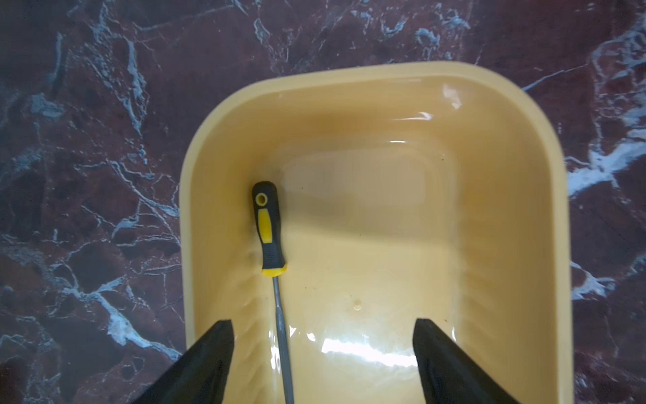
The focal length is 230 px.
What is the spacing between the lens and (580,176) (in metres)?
0.148

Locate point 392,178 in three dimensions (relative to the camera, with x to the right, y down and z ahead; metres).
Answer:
(0.048, -0.014, 0.154)

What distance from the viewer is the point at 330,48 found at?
0.162 metres

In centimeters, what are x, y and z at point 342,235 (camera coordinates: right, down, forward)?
(1.4, 2.2, 16.0)

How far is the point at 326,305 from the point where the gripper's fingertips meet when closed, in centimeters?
7.0

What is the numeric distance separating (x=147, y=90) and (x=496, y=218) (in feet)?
0.823

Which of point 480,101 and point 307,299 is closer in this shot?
point 480,101

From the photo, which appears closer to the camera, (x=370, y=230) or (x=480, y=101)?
(x=480, y=101)

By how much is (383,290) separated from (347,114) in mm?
111

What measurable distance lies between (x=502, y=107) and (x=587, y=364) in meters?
0.183

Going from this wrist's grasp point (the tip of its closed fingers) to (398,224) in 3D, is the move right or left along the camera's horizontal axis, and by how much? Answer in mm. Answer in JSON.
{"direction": "right", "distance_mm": 52}

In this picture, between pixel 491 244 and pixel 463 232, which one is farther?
pixel 463 232

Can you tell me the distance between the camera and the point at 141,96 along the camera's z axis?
178mm

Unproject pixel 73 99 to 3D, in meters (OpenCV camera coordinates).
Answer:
(-0.203, -0.077, 0.184)

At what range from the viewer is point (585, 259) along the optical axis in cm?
14.9

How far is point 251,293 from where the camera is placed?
160 mm

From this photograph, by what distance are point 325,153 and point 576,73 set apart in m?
0.169

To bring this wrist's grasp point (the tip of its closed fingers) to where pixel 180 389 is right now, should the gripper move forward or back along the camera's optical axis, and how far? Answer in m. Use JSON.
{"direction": "back", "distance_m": 0.034}

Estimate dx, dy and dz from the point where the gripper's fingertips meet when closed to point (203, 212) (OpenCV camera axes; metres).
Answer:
(-0.061, -0.045, 0.020)

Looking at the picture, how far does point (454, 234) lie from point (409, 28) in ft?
0.442

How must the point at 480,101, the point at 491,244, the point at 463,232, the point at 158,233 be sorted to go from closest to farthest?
1. the point at 480,101
2. the point at 491,244
3. the point at 463,232
4. the point at 158,233

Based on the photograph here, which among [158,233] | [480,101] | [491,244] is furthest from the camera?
[158,233]

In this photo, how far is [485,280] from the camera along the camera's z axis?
129mm

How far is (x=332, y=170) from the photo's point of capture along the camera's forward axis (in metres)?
0.159

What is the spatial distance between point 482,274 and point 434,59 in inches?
5.24

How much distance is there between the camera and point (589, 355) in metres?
0.151

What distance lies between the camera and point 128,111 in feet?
0.588
